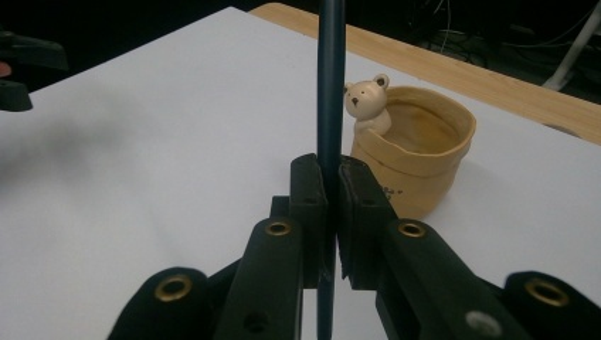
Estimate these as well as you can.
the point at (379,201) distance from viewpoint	7.8 centimeters
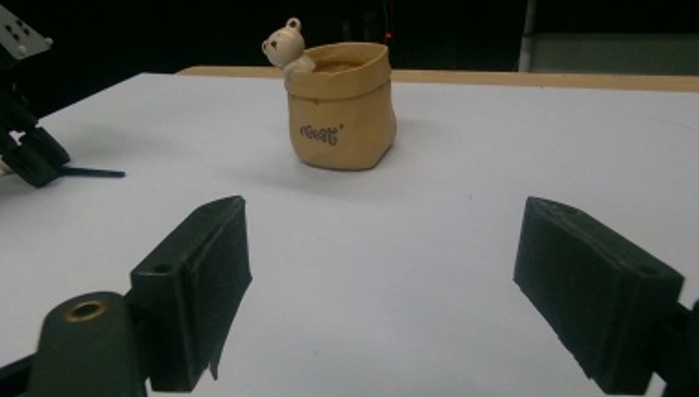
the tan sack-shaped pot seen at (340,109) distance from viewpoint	27.5 centimeters
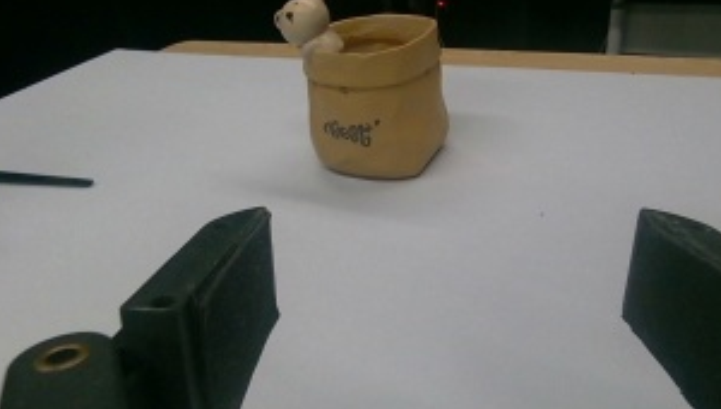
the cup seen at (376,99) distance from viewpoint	27.8 centimeters
